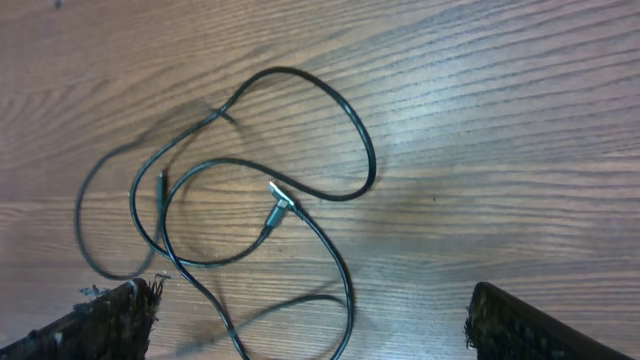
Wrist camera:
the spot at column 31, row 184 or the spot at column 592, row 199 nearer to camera the spot at column 592, row 199
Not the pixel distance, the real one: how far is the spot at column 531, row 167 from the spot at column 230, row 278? around 0.268 m
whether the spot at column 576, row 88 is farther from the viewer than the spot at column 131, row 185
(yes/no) no
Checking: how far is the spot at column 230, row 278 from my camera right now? around 0.306 m
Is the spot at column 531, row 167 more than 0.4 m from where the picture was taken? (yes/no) no
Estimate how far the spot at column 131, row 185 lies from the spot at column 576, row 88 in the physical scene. around 0.391 m
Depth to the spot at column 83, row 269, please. around 0.359 m
